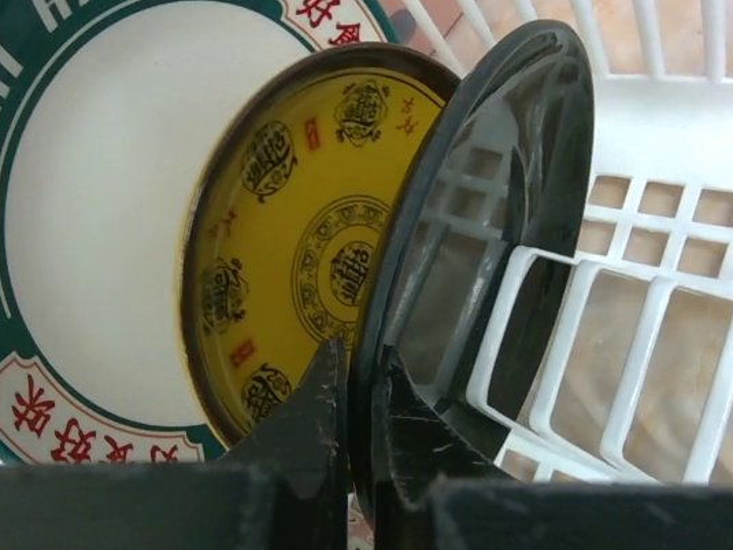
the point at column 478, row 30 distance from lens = 22.8 cm
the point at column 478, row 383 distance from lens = 20.6 cm
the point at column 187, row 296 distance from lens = 15.9 cm
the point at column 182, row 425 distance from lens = 21.2 cm
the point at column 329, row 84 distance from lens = 17.9 cm
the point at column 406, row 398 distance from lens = 10.4 cm
